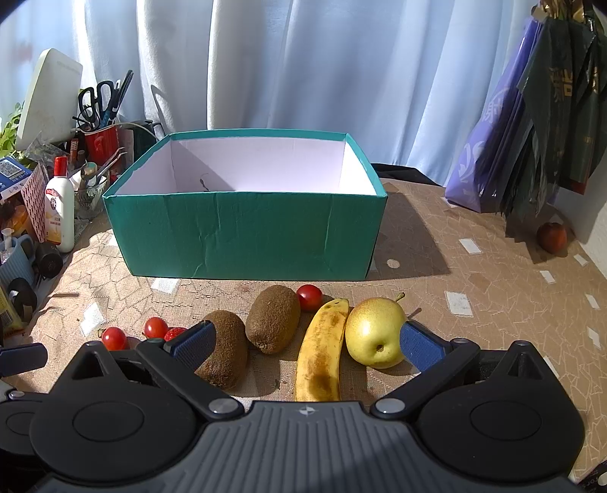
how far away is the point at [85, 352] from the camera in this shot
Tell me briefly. The camera is separated from the point at [85, 352] by 6.5 cm.
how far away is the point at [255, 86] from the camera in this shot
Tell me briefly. The camera is separated from the point at [255, 86] by 50.9 cm.
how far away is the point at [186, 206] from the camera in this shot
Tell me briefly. The camera is separated from the point at [186, 206] by 24.9 cm.
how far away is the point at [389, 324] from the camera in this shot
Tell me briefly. The camera is separated from the point at [389, 324] by 21.2 cm.
